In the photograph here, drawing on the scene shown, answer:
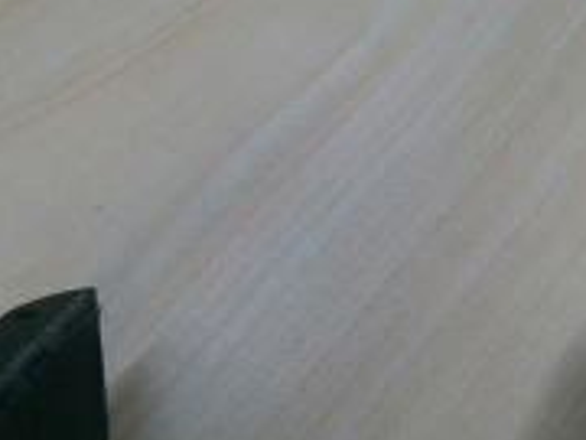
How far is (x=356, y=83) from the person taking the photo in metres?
0.134

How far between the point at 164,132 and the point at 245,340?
43 millimetres

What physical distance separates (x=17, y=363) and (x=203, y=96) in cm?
7.3

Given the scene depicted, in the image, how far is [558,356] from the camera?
0.107 meters

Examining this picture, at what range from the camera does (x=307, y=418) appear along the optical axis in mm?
104

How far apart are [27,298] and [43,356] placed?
0.043 m

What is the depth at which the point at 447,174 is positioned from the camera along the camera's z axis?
12.4cm

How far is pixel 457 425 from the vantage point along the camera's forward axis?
103 mm

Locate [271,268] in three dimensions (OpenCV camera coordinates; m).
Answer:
(-0.003, 0.008, 0.116)

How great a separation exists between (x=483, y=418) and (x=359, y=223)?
1.49 inches

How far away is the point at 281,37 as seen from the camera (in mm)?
140

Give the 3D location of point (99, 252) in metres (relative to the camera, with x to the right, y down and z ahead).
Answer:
(-0.032, 0.006, 0.119)

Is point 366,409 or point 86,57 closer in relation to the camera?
point 366,409

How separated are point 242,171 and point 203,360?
0.035 meters

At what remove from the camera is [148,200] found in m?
0.124

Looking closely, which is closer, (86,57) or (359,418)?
(359,418)

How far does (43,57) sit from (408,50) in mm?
70

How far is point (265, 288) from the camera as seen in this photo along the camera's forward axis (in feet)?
0.377

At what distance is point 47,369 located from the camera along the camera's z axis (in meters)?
0.075

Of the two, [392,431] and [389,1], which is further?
[389,1]

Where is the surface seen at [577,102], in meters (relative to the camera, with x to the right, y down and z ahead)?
(0.053, -0.022, 0.131)
